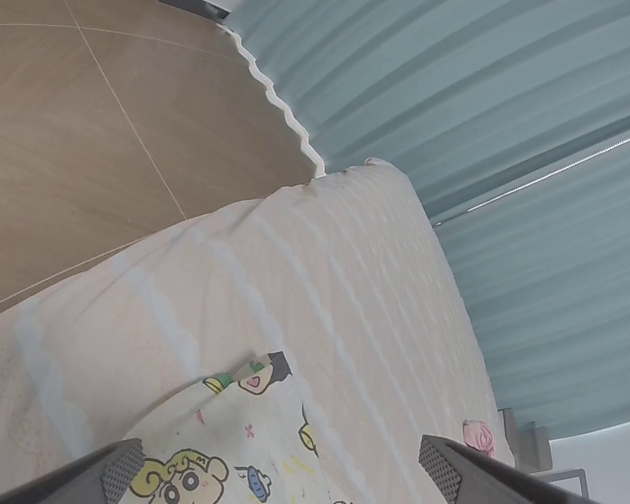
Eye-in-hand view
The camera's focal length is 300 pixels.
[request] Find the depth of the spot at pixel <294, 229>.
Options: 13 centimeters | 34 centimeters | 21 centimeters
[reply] 34 centimeters
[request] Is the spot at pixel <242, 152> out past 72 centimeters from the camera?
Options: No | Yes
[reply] Yes
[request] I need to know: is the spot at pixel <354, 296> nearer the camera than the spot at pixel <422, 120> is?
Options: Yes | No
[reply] Yes
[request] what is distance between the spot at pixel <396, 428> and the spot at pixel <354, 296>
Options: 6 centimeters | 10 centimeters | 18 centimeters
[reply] 18 centimeters
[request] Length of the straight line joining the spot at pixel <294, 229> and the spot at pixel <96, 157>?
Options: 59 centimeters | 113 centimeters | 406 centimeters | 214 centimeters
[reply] 59 centimeters
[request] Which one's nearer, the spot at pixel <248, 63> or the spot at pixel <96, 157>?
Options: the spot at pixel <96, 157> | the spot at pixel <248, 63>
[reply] the spot at pixel <96, 157>
